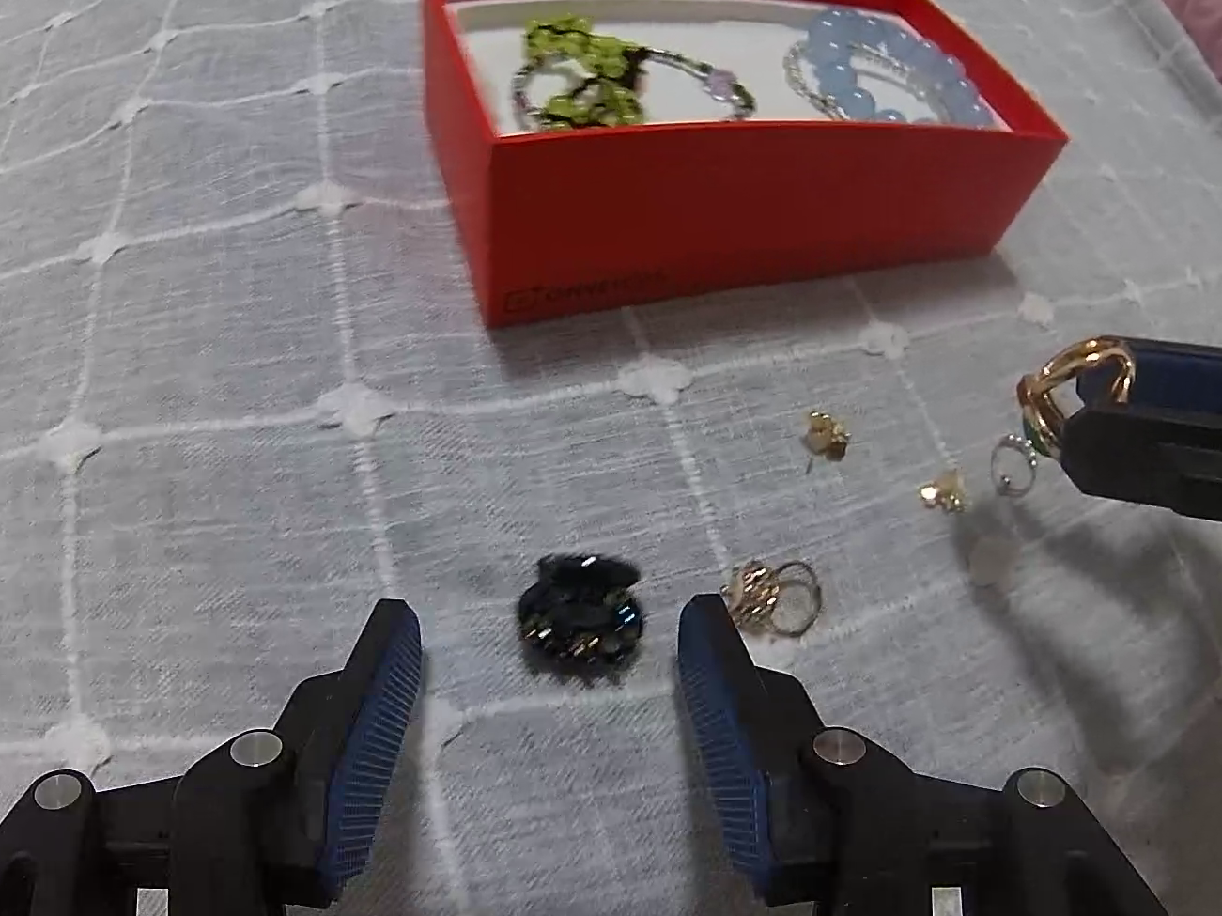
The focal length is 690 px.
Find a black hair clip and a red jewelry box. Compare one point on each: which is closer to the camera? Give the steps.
Black hair clip: pixel (583, 613), depth ≈ 12.1 cm
Red jewelry box: pixel (594, 219), depth ≈ 14.4 cm
Comparison: 12.1 < 14.4
Closer: black hair clip
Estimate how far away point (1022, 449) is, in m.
0.163
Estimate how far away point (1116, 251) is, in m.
0.216
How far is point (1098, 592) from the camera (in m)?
0.140
